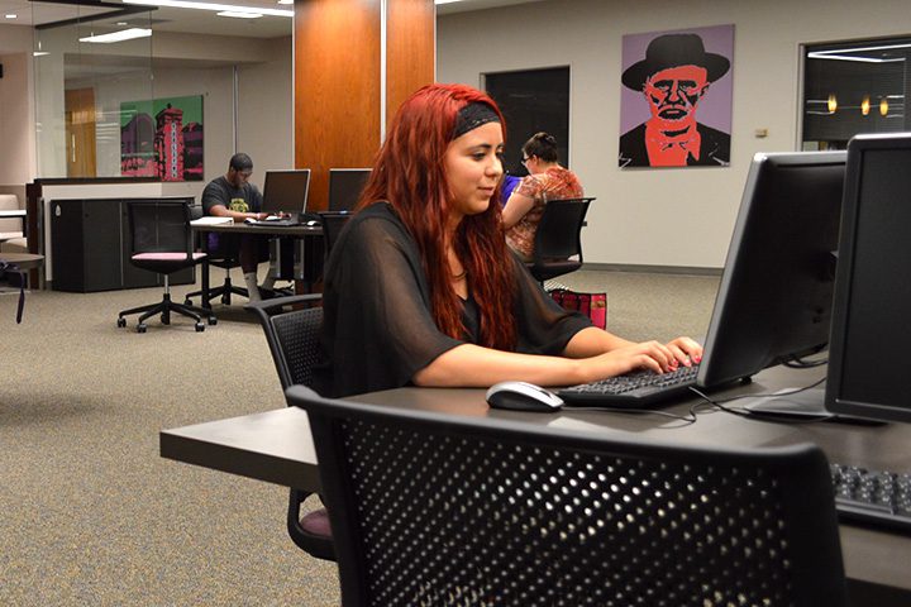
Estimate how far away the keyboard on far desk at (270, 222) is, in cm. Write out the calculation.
Endpoints: (246, 221), (298, 221)
Physical size ≈ 35.2 cm
Size in pixels = 298 − 246 = 52 px
Focal length ≈ 1150 px
Depth = focal length × physical size / size in pixels = 1150 × 35.2 / 52 = 778.5 cm
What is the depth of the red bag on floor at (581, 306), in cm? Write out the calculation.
Endpoints: (548, 292), (607, 299)
Physical size ≈ 34.1 cm
Size in pixels = √((607 − 548)² + (299 − 292)²) = 59 px
Depth = focal length × physical size / size in pixels = 1150 × 34.1 / 59 = 664.7 cm
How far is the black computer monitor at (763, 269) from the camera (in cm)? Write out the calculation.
Endpoints: (806, 153), (749, 377)
Physical size ≈ 31.1 cm
Size in pixels = √((806 − 749)² + (377 − 153)²) = 231 px
Depth = focal length × physical size / size in pixels = 1150 × 31.1 / 231 = 154.8 cm
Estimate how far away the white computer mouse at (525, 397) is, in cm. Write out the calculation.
Endpoints: (485, 396), (564, 402)
Physical size ≈ 10.7 cm
Size in pixels = √((564 − 485)² + (402 − 396)²) = 79 px
Depth = focal length × physical size / size in pixels = 1150 × 10.7 / 79 = 155.8 cm
